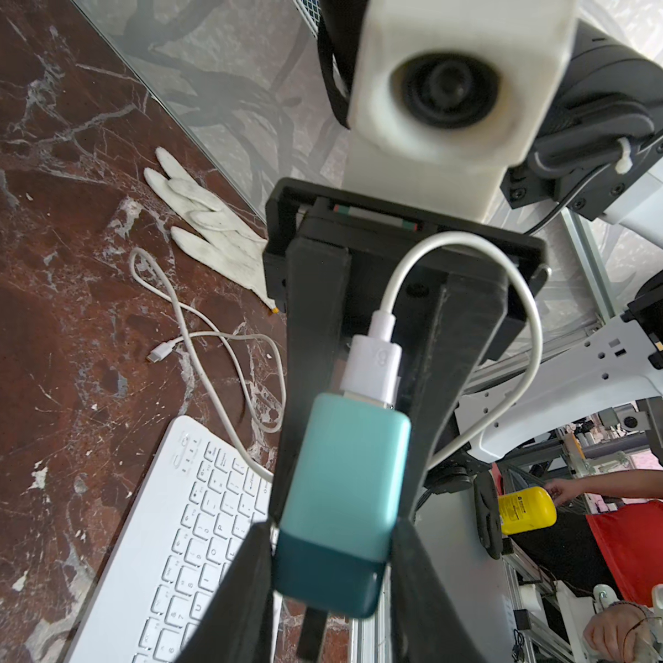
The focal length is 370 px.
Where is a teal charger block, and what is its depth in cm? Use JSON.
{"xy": [341, 509], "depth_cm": 8.6}
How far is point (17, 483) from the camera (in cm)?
21.1
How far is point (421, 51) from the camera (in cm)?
5.8
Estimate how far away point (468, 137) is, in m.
0.07
